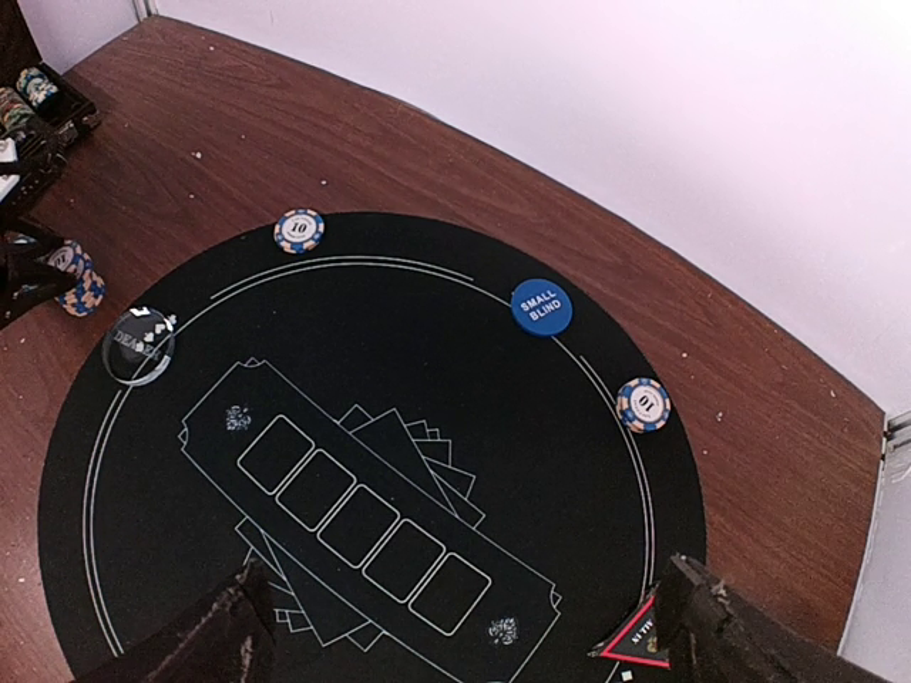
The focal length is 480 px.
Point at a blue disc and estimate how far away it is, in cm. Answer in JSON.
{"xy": [543, 306], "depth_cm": 36.6}
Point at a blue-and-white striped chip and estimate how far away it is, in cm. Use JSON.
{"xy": [644, 401], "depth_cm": 33.1}
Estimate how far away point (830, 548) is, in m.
0.310
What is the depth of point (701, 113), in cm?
31.7
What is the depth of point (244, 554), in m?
0.260
